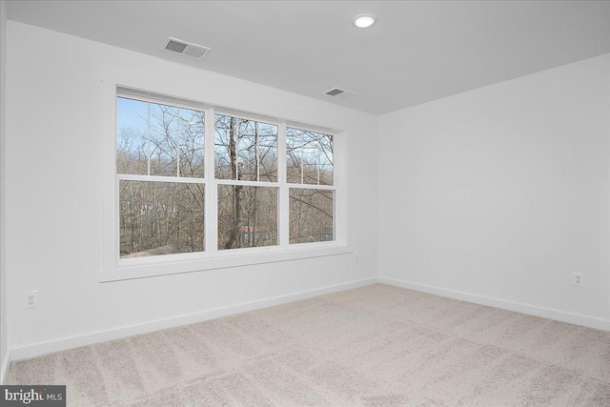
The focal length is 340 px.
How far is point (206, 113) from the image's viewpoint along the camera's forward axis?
3604mm

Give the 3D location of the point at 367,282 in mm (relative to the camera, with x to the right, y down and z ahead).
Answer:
(898, 1138, 4949)

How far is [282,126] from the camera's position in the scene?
13.8ft

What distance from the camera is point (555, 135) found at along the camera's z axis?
3.43 m

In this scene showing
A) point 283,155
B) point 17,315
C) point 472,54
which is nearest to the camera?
point 17,315

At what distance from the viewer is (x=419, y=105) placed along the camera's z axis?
4.64m

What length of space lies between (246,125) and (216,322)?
2148mm

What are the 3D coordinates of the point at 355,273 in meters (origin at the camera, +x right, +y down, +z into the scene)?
(0.72, 0.98, 4.83)

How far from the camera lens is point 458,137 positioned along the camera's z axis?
4.24 metres

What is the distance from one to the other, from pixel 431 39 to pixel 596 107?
1.76 m

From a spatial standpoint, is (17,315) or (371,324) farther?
(371,324)

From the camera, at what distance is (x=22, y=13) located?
2.45 m

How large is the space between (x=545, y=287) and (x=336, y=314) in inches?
84.4

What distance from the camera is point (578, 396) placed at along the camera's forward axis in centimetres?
204

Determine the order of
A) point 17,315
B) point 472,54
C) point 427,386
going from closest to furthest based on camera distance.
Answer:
point 427,386 → point 17,315 → point 472,54

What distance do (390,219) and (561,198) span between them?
2.10 meters

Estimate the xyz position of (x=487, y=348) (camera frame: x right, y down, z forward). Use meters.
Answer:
(1.45, 1.15, 2.73)

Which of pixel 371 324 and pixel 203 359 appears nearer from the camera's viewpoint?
pixel 203 359

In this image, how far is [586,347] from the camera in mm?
2744

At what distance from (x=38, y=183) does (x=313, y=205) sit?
2.93 metres

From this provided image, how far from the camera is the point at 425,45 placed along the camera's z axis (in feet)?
9.63

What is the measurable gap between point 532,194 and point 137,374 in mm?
3927

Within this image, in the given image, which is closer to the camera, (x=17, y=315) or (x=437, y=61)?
(x=17, y=315)
